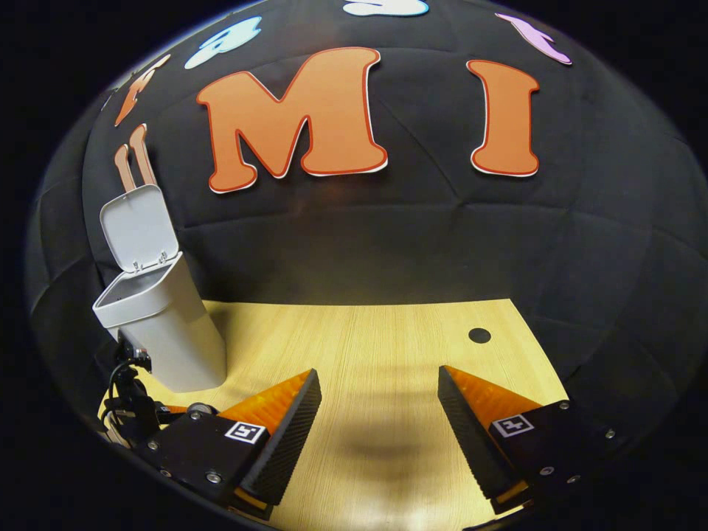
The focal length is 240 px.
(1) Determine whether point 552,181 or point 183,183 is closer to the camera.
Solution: point 552,181
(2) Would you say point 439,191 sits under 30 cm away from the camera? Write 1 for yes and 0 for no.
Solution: 0
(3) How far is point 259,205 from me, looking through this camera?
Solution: 44.8 cm
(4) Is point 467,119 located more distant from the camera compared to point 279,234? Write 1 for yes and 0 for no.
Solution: 0
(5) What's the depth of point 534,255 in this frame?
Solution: 47.2 cm
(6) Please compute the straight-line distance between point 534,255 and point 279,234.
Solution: 61.5 cm
